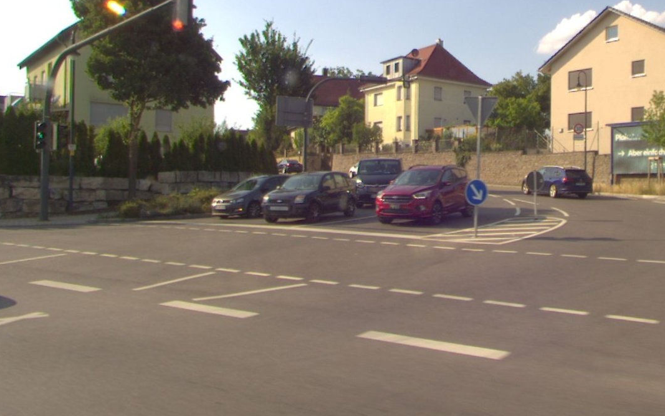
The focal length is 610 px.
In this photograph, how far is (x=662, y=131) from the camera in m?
27.3

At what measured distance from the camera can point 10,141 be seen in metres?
25.5

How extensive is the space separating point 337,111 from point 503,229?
211ft

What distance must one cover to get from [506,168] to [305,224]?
86.9 ft

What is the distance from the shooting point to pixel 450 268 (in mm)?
9746

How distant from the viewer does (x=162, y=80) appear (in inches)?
966

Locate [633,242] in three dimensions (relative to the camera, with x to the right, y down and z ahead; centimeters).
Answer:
(646, 74, 1241)

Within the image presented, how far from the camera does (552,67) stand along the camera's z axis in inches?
1619

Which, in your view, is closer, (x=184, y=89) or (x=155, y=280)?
(x=155, y=280)

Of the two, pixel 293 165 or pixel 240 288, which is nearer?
pixel 240 288

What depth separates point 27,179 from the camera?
25.5 meters

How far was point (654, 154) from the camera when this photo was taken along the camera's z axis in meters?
30.2

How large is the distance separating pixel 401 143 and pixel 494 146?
15.2 metres

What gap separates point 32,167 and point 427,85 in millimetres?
37208

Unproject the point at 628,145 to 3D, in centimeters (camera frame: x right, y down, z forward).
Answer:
(1619, -328, 3142)

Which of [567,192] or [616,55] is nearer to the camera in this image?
[567,192]

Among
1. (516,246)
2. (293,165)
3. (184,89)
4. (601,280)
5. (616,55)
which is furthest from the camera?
(293,165)

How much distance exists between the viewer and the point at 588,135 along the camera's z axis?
38766mm

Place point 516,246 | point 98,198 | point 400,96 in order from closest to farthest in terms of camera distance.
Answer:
point 516,246 < point 98,198 < point 400,96

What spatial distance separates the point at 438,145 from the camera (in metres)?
48.1

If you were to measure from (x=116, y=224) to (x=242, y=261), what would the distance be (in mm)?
10295

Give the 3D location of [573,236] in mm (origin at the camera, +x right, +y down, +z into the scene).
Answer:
(5752, 664, 14048)

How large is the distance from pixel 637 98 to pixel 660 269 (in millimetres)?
31118
